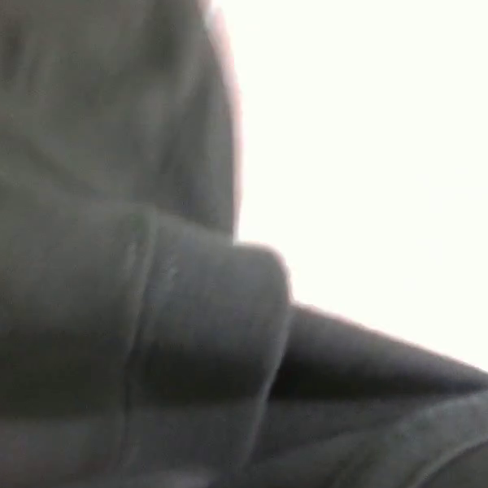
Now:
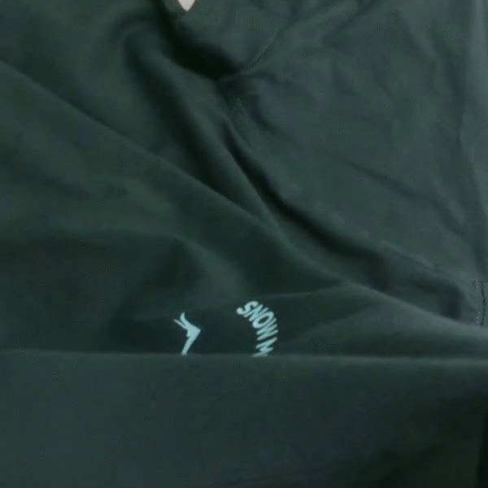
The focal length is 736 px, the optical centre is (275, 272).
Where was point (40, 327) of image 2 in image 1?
out of view
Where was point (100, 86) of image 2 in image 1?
out of view
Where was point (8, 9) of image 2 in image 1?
out of view
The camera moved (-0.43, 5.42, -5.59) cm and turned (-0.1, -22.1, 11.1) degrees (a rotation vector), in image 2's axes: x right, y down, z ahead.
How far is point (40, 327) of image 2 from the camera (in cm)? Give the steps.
In image 1: out of view, so can't triangulate
Depth by eye ≈ 39.2 cm
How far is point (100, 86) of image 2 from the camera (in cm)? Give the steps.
In image 1: out of view, so can't triangulate
Depth by eye ≈ 44.4 cm
